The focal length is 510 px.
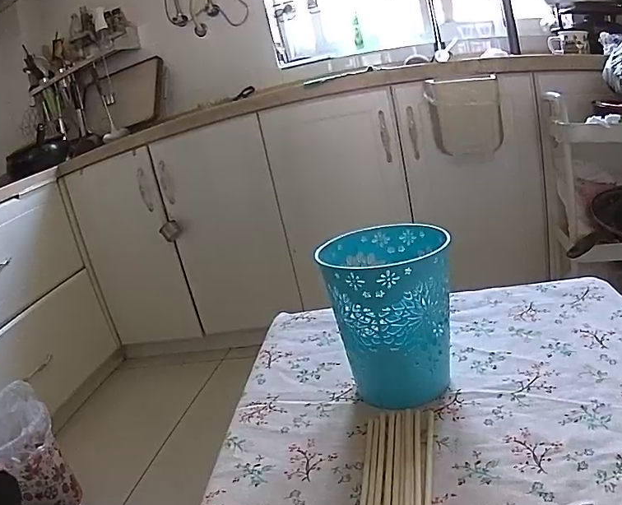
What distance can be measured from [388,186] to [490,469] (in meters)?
1.06

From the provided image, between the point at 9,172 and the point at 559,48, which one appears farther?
the point at 9,172

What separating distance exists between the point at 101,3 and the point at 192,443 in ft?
5.94

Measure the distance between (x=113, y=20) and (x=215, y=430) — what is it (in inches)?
66.05

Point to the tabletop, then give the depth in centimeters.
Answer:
(605, 416), 38.9 centimeters

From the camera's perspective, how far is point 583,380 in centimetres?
45.4

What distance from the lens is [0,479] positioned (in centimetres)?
13.8

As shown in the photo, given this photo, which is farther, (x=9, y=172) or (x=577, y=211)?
(x=9, y=172)

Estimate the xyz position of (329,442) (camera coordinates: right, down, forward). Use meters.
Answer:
(0.016, 0.179, 0.457)

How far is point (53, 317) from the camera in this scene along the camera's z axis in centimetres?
147.4

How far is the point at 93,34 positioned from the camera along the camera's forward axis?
1.83 metres

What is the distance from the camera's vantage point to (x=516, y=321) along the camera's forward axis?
0.60 metres

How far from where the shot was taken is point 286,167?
1.42 metres

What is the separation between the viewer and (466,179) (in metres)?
1.31

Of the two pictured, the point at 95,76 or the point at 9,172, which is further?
the point at 95,76

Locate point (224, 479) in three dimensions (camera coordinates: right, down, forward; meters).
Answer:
(-0.084, 0.206, 0.429)

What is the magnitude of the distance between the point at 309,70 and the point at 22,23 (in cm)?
132.0

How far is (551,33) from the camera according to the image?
1411mm
